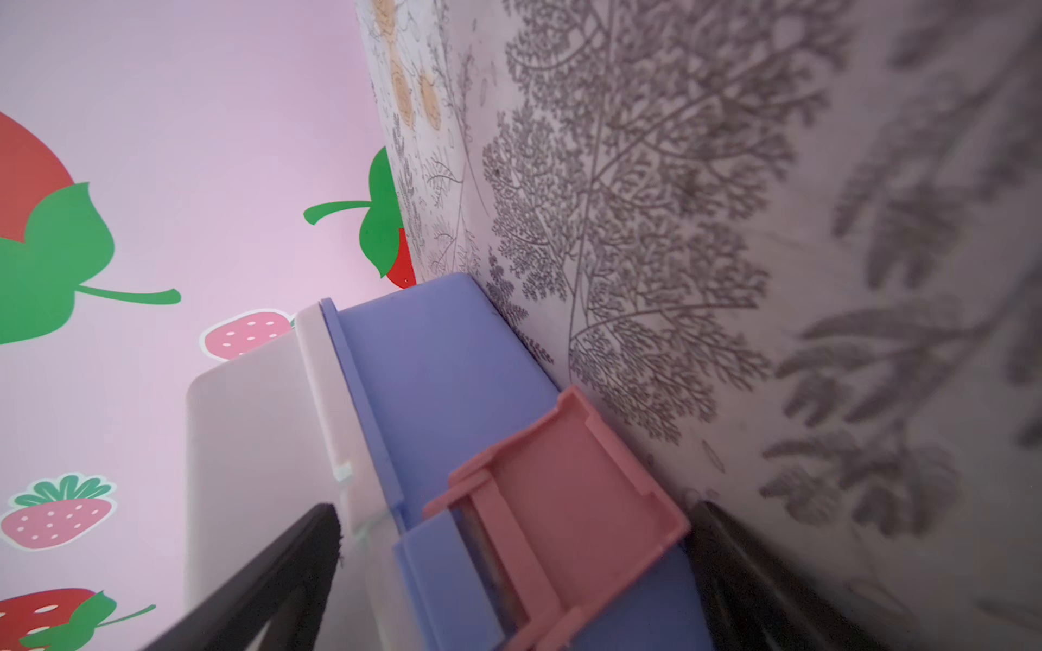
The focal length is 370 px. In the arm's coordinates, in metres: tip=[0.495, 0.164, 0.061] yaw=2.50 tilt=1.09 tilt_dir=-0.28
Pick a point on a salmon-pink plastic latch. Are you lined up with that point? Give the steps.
Salmon-pink plastic latch: at (580, 521)
Where the gripper would land if lowered straight down: (512, 525)
Offset right in the image ≈ 0.008 m
Offset up in the image ≈ -0.003 m
Image right, in the arm's axes = (cos(yaw), sin(yaw)) = (cos(2.50), sin(2.50)) = (-0.801, 0.598)
Image up, in the arm's axes = (-sin(yaw), cos(yaw)) = (-0.598, -0.801)
Move = offset right × image right + offset up × image up = 0.008 × (-0.801, 0.598) + (-0.003) × (-0.598, -0.801) = (-0.005, 0.007) m
Target = tip + move = (0.495, 0.164) + (-0.005, 0.007) = (0.490, 0.171) m
Length of the move = √((-0.005)² + 0.007²) = 0.009 m
Lined up (within 0.02 m)? 0.009 < 0.02, so yes
